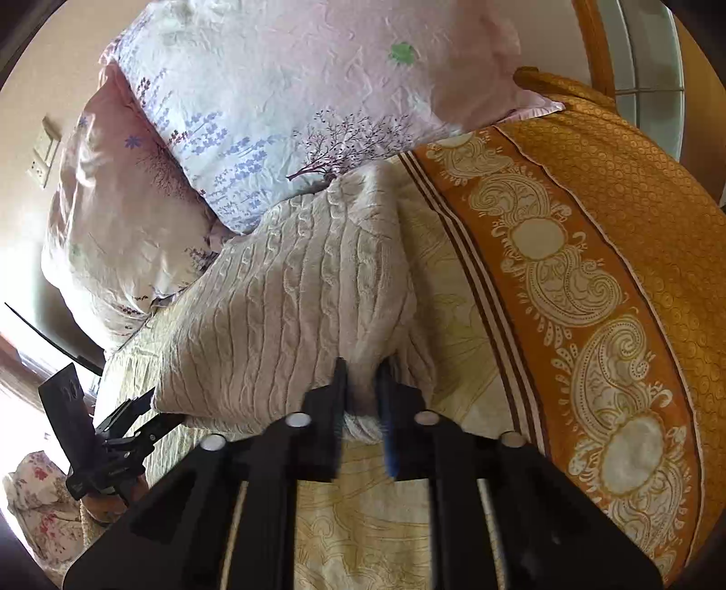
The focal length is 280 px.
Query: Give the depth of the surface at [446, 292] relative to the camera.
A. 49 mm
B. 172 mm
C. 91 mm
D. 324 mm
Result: B. 172 mm
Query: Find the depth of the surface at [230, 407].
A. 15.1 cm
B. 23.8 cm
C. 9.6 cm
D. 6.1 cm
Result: A. 15.1 cm
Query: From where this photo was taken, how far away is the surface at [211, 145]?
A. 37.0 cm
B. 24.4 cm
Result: B. 24.4 cm
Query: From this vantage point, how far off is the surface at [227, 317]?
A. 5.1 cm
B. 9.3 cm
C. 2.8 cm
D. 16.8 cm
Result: D. 16.8 cm
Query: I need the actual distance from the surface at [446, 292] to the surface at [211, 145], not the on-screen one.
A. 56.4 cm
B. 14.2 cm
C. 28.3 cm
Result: C. 28.3 cm
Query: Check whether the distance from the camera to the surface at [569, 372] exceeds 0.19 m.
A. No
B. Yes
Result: A. No
